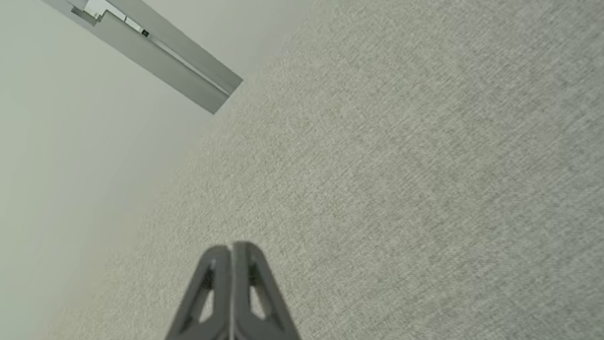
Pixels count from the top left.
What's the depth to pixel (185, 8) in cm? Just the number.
68.5

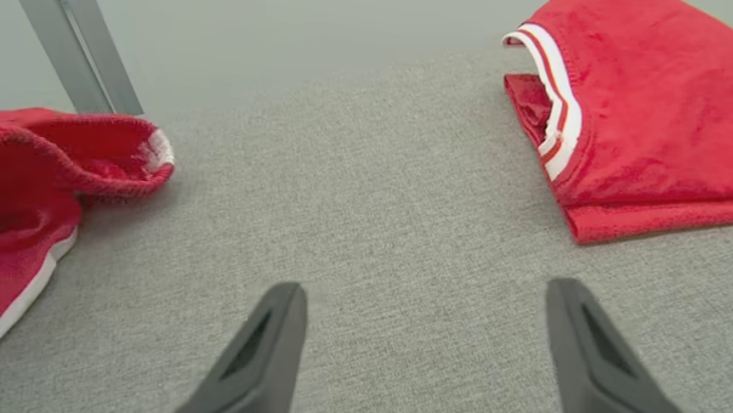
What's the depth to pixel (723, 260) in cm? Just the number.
24.6

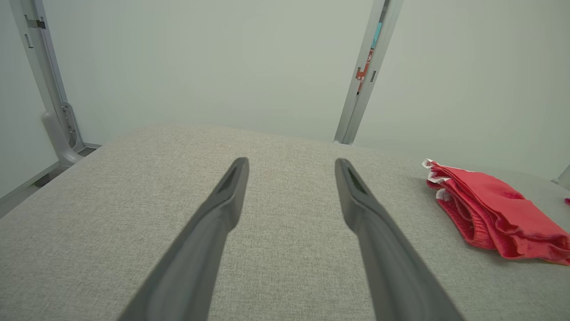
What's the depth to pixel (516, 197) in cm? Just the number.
30.9

